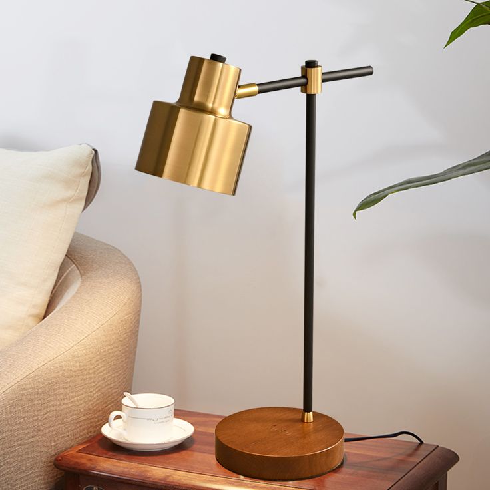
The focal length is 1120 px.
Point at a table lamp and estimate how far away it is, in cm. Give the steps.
Position in the image: (216, 167)
Endpoints: (212, 54), (292, 477)
Size in the image = √((292 - 212)² + (477 - 54)²) = 430 px
Actual size ≈ 53.4 cm
Distance from the camera = focal length · actual size / size in the image = 1120 · 53.4 / 430 = 139.1 cm
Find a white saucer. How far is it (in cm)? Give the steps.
Position in the image: (174, 440)
Endpoints: (102, 435), (193, 433)
Size in the image = √((193 - 102)² + (435 - 433)²) = 91 px
Actual size ≈ 12.9 cm
Distance from the camera = focal length · actual size / size in the image = 1120 · 12.9 / 91 = 158.8 cm
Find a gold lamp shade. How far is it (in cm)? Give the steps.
Position in the image: (198, 130)
Endpoints: (184, 182), (218, 56)
Size in the image = √((218 - 184)² + (182 - 56)²) = 131 px
Actual size ≈ 15.5 cm
Distance from the camera = focal length · actual size / size in the image = 1120 · 15.5 / 131 = 132.5 cm
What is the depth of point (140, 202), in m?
2.085
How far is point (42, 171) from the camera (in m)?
1.769
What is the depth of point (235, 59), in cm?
196.9
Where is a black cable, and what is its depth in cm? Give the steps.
Position in the image: (384, 437)
Endpoints: (343, 439), (417, 435)
Size in the image = √((417 - 343)² + (439 - 435)²) = 74 px
Actual size ≈ 10.9 cm
Distance from the camera = focal length · actual size / size in the image = 1120 · 10.9 / 74 = 165.0 cm
